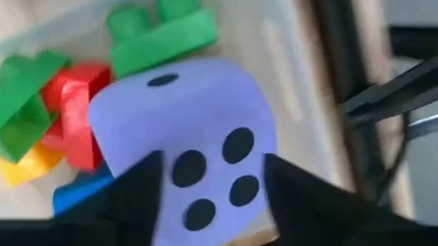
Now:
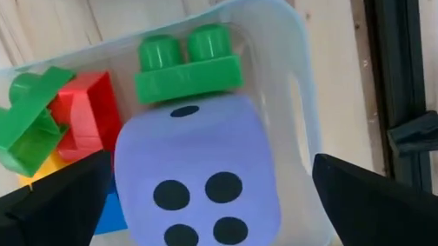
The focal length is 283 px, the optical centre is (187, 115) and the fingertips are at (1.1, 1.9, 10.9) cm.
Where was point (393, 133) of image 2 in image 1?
[343, 107]
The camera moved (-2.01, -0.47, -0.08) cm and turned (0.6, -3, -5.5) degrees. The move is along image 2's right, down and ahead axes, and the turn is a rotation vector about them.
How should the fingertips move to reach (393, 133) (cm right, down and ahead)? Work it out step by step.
In image 1: (343, 107)
Lens distortion: small
With the camera's turn undone = (343, 107) rotated by (-0.6, 3, 5.5) degrees = (363, 126)
Shift in x = 363 − 393 = -30 px
Pixels from centre = 363 − 187 = 176 px
Depth = (focal length × move right − pixels from centre × move ahead) ÷ shift = (283 × (-2.01) − 176 × (-0.08)) ÷ (-30) = (-568.83 − (-14.08)) ÷ (-30) = -554.75 ÷ (-30) = 18.5 cm
Right of the camera = (x − centre x) × depth ÷ focal length = (393 − 187) × 18.5 ÷ 283 = 13.5 cm
Down from the camera = (y − centre y) × depth ÷ focal length = (133 − 115) × 18.5 ÷ 283 = 1.2 cm
From the fingertips = (right, down, depth) − fingertips = (13.5, 1.2, 18.5) − (1.1, 1.9, 10.9) = (12.4, -0.7, 7.6) cm
Would the fingertips close on that exact spot? no
